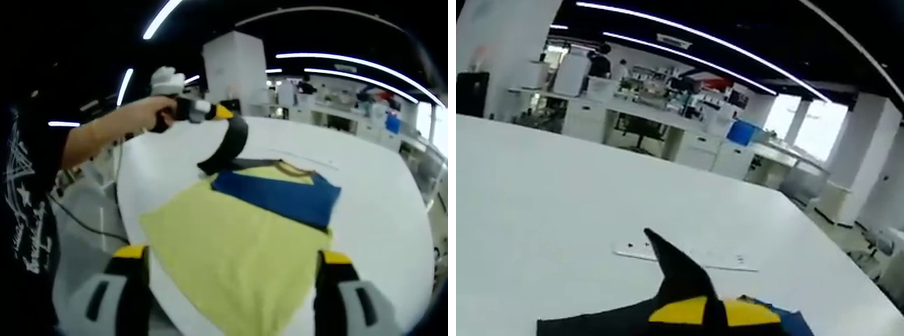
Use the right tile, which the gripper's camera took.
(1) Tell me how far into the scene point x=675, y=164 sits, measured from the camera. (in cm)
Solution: 97.0
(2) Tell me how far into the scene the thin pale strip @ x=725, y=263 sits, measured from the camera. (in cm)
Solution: 43.6
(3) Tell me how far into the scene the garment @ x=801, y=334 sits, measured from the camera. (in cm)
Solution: 26.7
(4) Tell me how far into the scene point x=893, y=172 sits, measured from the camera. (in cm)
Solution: 345.0
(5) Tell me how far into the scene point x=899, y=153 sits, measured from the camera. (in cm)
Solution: 339.7
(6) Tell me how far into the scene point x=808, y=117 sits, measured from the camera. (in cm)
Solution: 593.1
